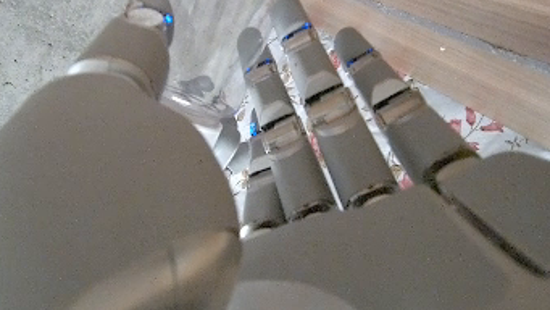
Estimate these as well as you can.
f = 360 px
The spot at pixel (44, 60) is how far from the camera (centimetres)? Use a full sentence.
The image puts the spot at pixel (44, 60) at a depth of 65.6 cm.
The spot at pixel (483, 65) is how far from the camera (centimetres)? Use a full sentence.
The image puts the spot at pixel (483, 65) at a depth of 31.1 cm.
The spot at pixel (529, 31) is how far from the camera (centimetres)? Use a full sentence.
The image puts the spot at pixel (529, 31) at a depth of 21.1 cm.
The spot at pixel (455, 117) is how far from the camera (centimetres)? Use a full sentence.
The image puts the spot at pixel (455, 117) at a depth of 52.6 cm.
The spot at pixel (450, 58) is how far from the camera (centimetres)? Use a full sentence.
The image puts the spot at pixel (450, 58) at a depth of 34.7 cm.
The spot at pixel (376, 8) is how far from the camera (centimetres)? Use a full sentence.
The image puts the spot at pixel (376, 8) at a depth of 33.8 cm.
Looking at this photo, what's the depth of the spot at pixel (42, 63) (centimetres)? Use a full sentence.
The scene depth at the spot at pixel (42, 63) is 65.8 cm.
